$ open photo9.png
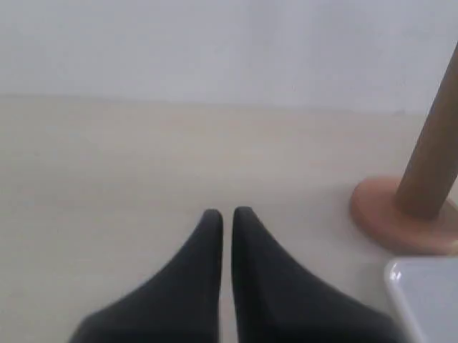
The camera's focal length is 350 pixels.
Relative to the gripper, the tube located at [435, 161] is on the right.
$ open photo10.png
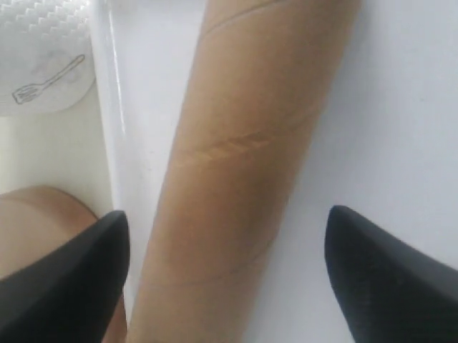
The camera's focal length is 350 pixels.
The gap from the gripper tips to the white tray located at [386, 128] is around 8 cm.
